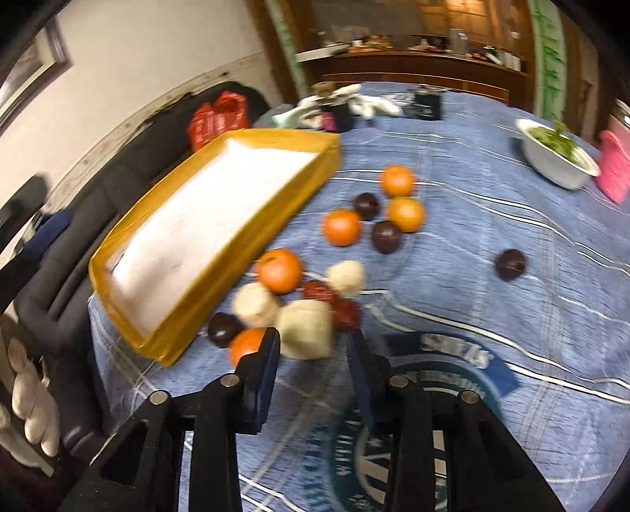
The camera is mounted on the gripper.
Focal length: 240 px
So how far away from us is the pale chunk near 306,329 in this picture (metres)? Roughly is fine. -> 0.14
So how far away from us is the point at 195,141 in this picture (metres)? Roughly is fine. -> 0.78
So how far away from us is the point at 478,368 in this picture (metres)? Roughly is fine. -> 0.12
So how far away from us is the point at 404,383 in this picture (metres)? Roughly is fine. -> 0.07
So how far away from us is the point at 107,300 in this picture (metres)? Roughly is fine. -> 0.19
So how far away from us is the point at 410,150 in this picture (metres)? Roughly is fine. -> 0.27
